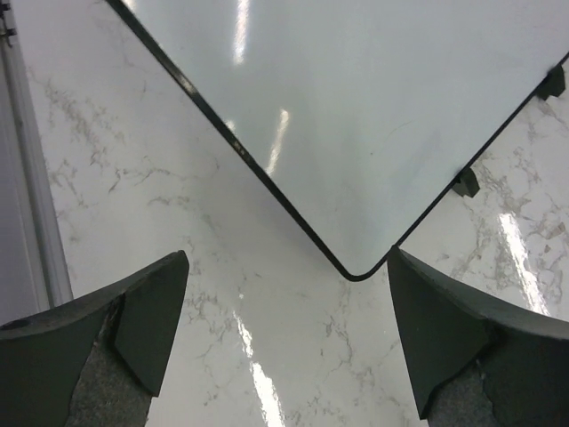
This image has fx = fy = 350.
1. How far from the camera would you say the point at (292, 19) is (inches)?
About 8.2 inches.
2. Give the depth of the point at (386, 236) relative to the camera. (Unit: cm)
About 30.3 centimetres.
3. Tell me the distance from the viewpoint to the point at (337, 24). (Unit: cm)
About 22.2 centimetres.
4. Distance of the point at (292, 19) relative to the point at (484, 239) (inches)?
About 11.0 inches.
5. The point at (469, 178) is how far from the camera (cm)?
About 32.6 centimetres.
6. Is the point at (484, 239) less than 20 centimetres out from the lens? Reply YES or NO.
NO.
